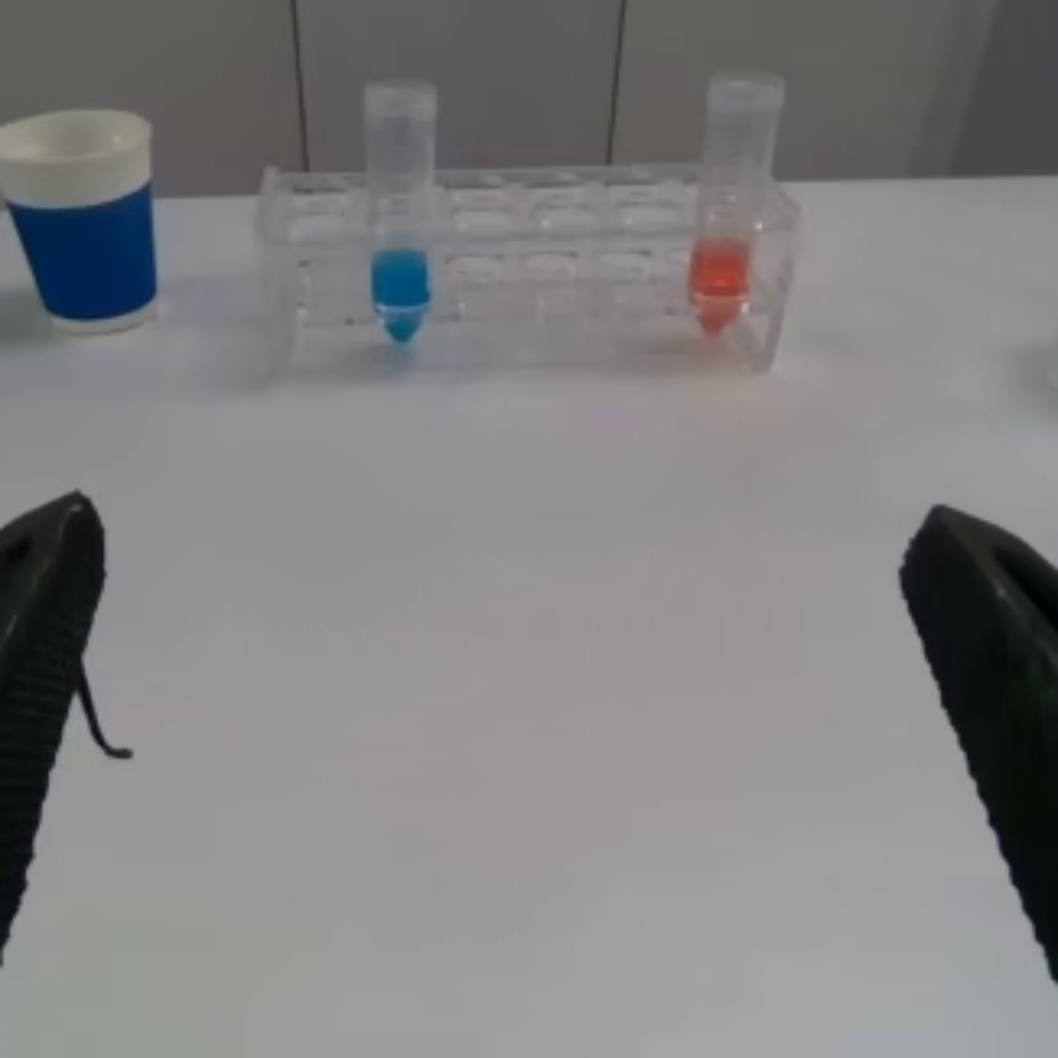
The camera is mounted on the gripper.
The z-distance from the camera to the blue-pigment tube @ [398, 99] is 45.3 cm.
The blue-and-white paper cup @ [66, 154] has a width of 6.2 cm.
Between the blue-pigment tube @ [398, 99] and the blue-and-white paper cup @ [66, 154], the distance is 17.9 cm.
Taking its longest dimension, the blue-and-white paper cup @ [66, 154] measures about 10.7 cm.
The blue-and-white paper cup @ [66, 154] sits 52.1 cm from the camera.
